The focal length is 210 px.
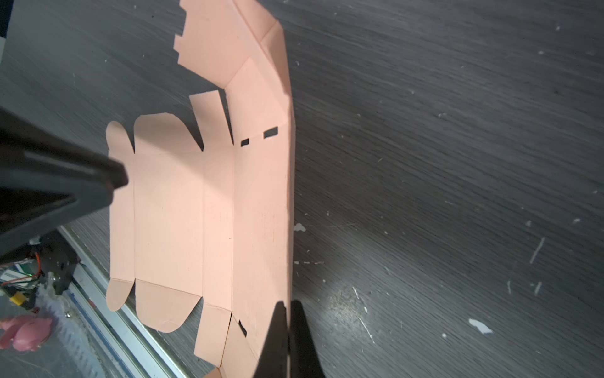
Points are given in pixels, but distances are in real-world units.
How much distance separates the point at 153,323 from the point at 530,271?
334 millimetres

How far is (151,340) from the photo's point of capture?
0.802 ft

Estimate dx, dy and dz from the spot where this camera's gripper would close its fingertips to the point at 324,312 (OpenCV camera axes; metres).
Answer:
(0.031, 0.044, 0.081)

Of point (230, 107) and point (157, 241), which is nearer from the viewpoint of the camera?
point (230, 107)

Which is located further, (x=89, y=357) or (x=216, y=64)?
(x=89, y=357)

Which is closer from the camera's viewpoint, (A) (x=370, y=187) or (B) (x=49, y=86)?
(A) (x=370, y=187)

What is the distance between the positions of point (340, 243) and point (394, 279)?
0.045 metres

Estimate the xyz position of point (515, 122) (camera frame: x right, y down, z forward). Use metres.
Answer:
(0.143, -0.041, 0.133)

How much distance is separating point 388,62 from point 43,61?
483mm

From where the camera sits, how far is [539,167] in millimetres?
130

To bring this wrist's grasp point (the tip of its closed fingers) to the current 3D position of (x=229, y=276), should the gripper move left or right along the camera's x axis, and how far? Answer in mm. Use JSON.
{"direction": "left", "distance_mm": 55}

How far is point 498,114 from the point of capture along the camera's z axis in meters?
0.136

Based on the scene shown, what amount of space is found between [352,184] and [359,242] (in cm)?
4.3

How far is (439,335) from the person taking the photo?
0.147 metres

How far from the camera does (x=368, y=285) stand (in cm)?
16.4

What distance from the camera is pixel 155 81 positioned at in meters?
0.238

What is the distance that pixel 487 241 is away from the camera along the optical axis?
0.453ft

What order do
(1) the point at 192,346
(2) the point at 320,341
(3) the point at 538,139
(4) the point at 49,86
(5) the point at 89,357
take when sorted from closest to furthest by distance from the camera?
(3) the point at 538,139 → (2) the point at 320,341 → (1) the point at 192,346 → (5) the point at 89,357 → (4) the point at 49,86

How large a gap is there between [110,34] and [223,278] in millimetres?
314

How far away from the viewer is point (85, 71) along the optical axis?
283 millimetres

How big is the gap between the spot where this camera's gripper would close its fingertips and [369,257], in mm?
94

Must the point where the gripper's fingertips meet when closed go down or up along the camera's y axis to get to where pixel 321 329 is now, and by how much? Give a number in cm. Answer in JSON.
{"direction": "down", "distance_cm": 5.8}

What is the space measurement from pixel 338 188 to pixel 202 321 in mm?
182

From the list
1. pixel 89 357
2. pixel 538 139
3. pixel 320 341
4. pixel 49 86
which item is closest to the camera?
pixel 538 139

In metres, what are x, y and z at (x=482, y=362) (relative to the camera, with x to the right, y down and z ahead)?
(0.129, 0.106, 0.140)

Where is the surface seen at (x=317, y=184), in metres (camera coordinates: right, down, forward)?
(0.024, -0.005, 0.176)

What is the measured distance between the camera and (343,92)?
16.9cm
